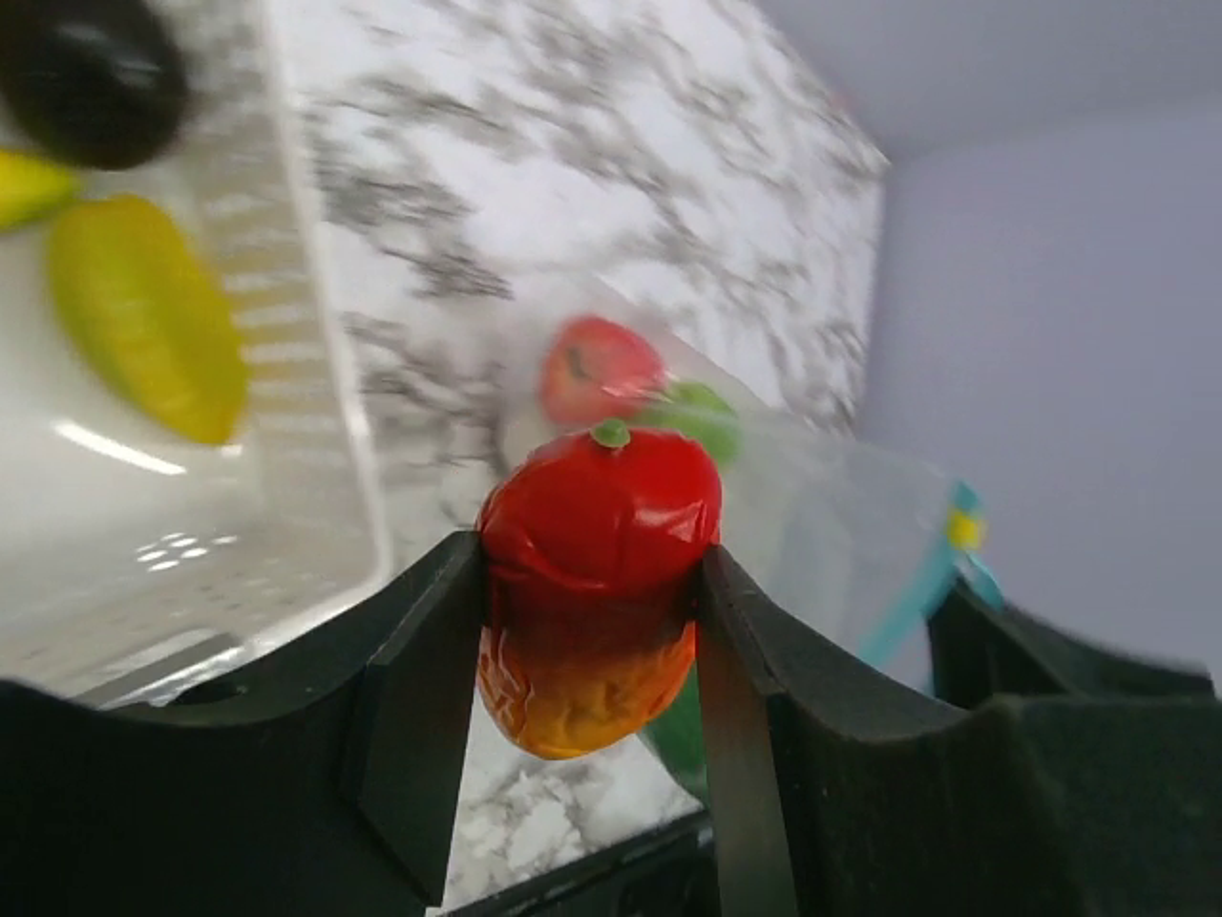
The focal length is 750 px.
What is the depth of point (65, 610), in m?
0.29
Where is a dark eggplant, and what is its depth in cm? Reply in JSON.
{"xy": [96, 90], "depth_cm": 24.0}
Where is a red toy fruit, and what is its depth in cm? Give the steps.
Pixel: (600, 367)
Edge pixels: (543, 371), (663, 371)
Size in the image = 663 - 543 = 120 px
Actual size ~ 6.2 cm
Distance from the camera = focal length * actual size / size in the image = 750 * 6.2 / 120 = 38.8 cm
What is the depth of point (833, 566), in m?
0.31
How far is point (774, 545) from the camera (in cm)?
33.9
